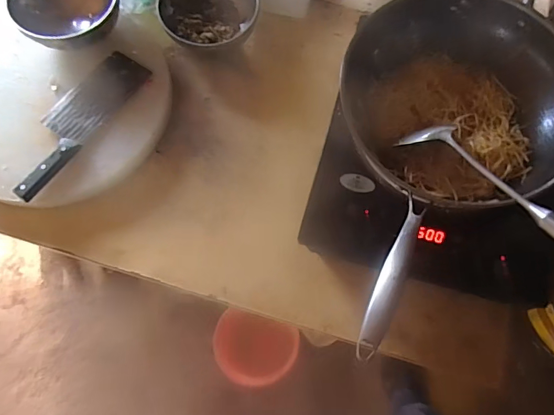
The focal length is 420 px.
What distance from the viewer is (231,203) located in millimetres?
702

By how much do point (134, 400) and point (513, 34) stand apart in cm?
140.1

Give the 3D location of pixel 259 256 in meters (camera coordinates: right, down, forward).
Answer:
(-0.028, 0.079, 0.675)

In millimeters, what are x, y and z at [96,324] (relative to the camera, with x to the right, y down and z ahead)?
(-598, 390, 1423)

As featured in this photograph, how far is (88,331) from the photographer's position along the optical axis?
1427 millimetres

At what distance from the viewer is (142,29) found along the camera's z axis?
775 mm

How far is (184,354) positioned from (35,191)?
0.865 metres

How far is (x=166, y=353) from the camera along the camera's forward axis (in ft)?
4.510

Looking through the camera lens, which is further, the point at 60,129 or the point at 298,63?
the point at 298,63

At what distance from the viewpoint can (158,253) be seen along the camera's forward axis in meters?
0.668

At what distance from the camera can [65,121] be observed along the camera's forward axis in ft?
2.291

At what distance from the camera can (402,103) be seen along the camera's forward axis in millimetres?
640

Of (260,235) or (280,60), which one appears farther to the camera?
(280,60)

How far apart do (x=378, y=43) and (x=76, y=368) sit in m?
1.346

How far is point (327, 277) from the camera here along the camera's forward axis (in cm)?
65.2

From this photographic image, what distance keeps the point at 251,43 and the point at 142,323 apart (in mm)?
988

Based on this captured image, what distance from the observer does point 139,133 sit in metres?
0.711

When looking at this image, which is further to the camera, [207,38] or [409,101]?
[207,38]

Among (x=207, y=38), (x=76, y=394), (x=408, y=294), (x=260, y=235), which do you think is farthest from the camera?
(x=76, y=394)

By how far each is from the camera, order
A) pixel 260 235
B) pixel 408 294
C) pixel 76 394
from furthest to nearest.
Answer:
1. pixel 76 394
2. pixel 260 235
3. pixel 408 294

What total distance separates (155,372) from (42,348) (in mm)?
393

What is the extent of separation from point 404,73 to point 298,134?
0.198 m

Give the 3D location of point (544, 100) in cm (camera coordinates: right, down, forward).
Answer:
(39.1, -15.6, 60.3)
